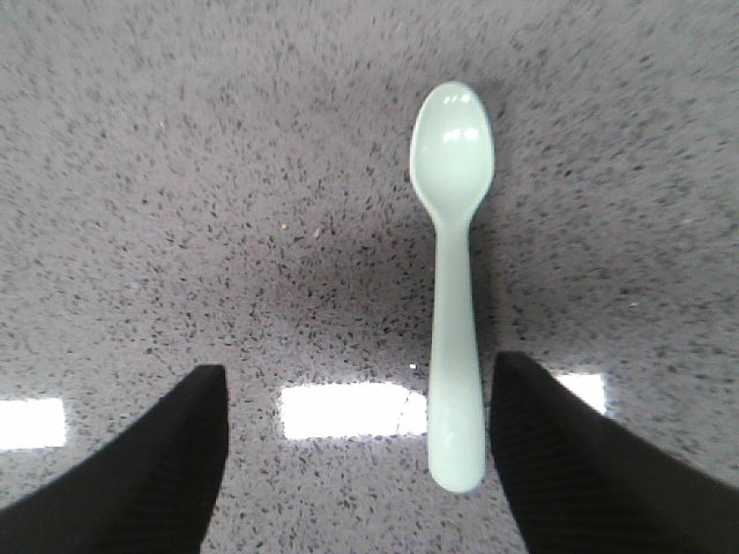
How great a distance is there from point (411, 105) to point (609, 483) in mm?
191

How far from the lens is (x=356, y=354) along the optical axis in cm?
23.9

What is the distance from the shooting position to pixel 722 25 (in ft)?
0.733

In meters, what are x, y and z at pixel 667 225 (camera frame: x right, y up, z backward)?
(0.121, 0.010, -0.222)

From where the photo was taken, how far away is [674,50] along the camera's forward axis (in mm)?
226

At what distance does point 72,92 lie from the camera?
269mm

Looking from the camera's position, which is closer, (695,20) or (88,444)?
(695,20)

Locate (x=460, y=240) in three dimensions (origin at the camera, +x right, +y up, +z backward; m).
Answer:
(0.041, 0.004, -0.224)

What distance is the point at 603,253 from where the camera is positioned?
0.225 metres

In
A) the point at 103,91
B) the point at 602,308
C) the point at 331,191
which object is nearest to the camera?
the point at 602,308

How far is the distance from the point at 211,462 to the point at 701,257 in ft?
0.648

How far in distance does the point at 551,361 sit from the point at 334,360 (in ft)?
0.286

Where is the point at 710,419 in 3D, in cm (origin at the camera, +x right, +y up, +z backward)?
(13.3, -6.3, -21.5)

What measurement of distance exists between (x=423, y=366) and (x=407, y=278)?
0.036 metres

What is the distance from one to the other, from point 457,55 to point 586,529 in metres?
0.201

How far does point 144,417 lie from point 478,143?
0.564ft

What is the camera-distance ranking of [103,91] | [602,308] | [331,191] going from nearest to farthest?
[602,308] → [331,191] → [103,91]

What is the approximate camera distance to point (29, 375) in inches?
10.38

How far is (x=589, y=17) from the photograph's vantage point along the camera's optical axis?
23.2 centimetres

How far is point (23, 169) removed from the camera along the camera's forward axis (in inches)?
10.66

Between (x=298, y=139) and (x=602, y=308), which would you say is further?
(x=298, y=139)

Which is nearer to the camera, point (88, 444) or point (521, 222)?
point (521, 222)

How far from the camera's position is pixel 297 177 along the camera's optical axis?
0.248m
